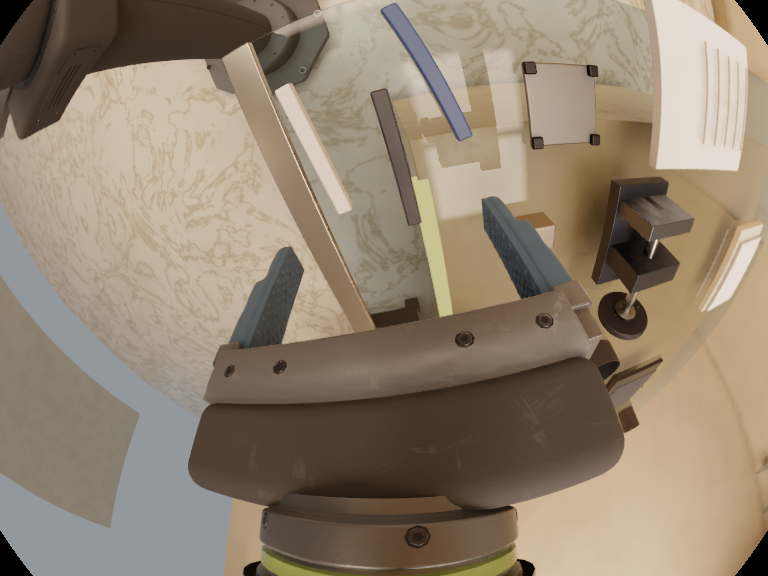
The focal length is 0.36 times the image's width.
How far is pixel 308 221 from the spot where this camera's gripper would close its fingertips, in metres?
0.139

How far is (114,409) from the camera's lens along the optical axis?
3457 millimetres

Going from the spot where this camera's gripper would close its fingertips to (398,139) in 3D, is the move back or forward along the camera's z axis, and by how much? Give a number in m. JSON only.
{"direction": "forward", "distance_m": 0.049}

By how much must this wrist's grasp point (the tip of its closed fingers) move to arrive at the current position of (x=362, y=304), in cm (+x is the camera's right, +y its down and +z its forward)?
(-2.8, 5.1, 19.1)

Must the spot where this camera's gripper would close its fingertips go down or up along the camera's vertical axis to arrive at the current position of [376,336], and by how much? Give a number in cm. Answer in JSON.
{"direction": "down", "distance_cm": 4.3}

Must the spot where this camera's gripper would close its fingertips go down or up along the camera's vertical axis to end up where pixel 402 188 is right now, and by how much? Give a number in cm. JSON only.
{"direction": "up", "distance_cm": 5.8}

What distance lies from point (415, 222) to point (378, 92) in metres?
0.125

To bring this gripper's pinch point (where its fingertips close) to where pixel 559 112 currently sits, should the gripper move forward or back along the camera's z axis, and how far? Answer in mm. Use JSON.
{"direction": "forward", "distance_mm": 23}

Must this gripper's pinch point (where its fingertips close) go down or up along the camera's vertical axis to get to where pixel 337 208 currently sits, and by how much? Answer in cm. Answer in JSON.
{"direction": "up", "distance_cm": 4.4}

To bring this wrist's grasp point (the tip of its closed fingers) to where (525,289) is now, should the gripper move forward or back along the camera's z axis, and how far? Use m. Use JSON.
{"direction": "back", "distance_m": 0.057}

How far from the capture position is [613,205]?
0.733 ft

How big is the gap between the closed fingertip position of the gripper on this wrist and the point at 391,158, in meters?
0.100

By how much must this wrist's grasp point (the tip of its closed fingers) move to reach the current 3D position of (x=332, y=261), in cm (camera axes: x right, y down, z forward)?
(-5.8, 0.1, 14.5)

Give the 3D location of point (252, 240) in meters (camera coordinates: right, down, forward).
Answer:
(-0.629, -0.227, 1.194)

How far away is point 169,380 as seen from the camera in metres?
2.401

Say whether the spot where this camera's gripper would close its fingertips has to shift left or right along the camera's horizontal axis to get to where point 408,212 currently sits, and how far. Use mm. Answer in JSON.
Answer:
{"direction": "right", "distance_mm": 22}

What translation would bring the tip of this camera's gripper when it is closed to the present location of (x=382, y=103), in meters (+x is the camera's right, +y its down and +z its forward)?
(-0.002, -0.114, 0.029)

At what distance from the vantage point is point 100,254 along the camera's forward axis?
118.3 cm

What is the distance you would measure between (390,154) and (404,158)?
0.012 meters
